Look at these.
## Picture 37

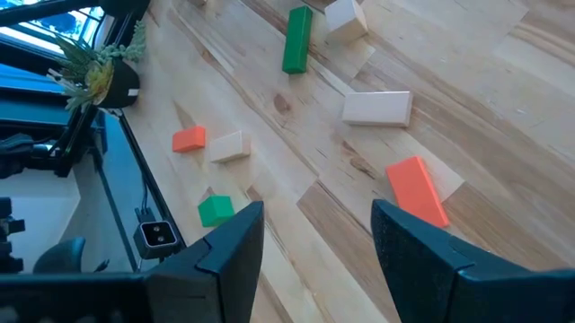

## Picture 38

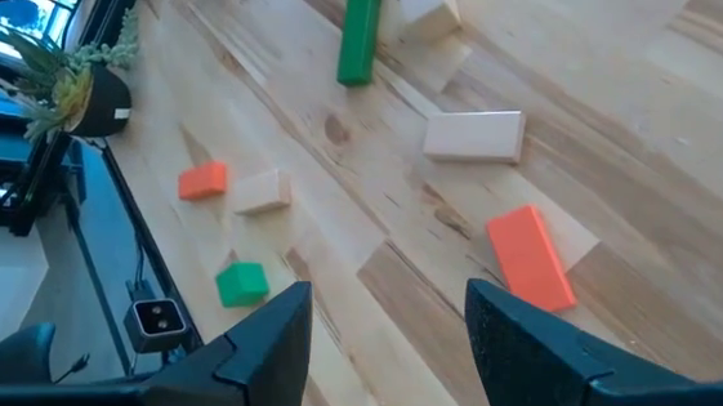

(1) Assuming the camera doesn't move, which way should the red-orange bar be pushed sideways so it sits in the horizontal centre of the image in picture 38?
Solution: Left
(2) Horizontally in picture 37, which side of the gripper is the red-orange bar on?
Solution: Left
